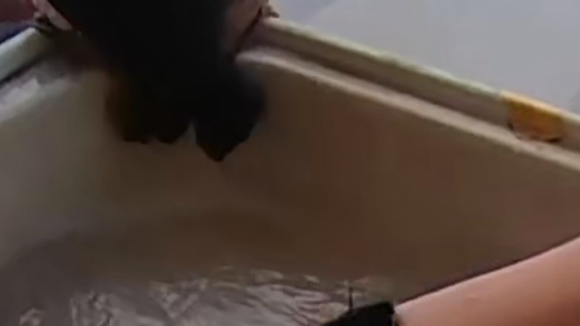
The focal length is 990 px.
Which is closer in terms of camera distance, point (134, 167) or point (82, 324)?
point (82, 324)

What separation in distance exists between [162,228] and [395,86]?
230mm

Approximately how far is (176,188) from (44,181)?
11.0cm

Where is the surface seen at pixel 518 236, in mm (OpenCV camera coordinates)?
(171, 55, 755)

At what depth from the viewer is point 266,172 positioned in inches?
32.32

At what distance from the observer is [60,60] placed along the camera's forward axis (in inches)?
30.93

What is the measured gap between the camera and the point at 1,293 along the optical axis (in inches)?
31.24

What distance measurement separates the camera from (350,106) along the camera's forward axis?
0.800 meters

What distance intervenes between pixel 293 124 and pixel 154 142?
11.9 cm

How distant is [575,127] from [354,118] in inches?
6.57

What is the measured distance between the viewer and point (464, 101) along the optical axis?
0.789 metres

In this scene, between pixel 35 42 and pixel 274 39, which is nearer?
pixel 35 42

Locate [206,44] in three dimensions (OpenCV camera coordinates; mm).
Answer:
(-68, -96, 797)

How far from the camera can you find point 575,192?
0.744 metres

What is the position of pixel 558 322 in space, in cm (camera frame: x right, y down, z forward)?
(8.4, 5.0, 31.9)

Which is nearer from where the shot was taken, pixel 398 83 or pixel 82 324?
pixel 82 324

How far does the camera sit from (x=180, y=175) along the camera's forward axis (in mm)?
832

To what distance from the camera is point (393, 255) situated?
790 mm

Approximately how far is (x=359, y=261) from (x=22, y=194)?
0.911ft

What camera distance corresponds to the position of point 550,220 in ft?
2.453

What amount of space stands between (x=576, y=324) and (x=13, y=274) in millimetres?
576
